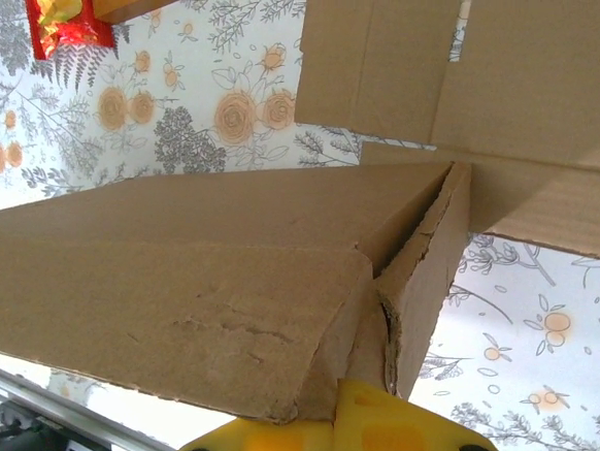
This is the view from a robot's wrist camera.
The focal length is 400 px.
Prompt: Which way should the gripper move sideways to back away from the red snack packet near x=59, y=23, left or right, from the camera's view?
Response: Right.

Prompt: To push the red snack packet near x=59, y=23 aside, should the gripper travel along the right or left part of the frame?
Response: Left.

